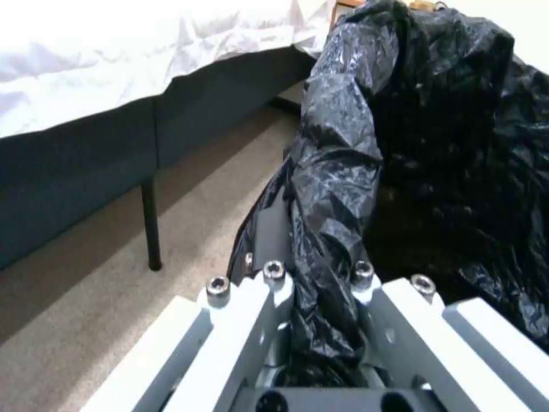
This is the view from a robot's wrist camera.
the spot at 285,277 or the spot at 22,288 in front: the spot at 285,277
shallower of the black bag seen at 343,172 and the spot at 134,169: the black bag seen at 343,172
distance from the black bag seen at 343,172 to the spot at 285,277: 37 mm
range to the spot at 353,30: 138 mm
straight-line distance the spot at 134,169 to the spot at 97,181: 68 mm
the spot at 97,181 depth value: 410 mm
